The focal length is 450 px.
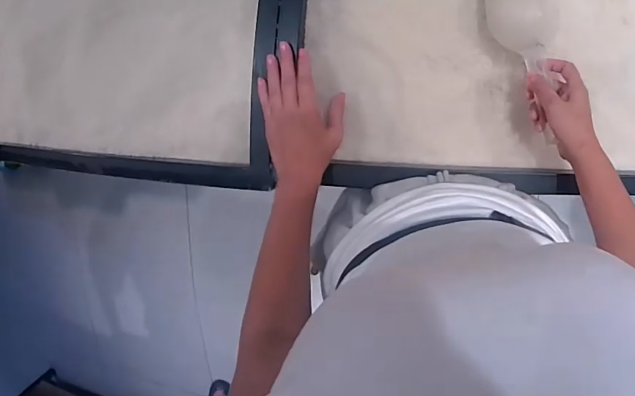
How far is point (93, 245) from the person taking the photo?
6.738 feet

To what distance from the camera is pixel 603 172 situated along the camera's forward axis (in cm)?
43.7

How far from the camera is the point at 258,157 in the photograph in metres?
0.61

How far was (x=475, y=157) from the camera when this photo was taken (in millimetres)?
602

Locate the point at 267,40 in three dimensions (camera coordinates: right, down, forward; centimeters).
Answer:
(-7.4, -20.2, 57.5)

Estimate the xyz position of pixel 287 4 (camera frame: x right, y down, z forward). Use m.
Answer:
(-0.051, -0.251, 0.565)

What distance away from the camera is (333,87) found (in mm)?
632

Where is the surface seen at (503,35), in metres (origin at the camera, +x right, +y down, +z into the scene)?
(0.237, -0.214, 0.527)

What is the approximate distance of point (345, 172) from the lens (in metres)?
0.60

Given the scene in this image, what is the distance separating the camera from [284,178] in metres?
0.55

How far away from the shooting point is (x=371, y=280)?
0.27 meters

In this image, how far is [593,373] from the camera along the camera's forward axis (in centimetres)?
17.7
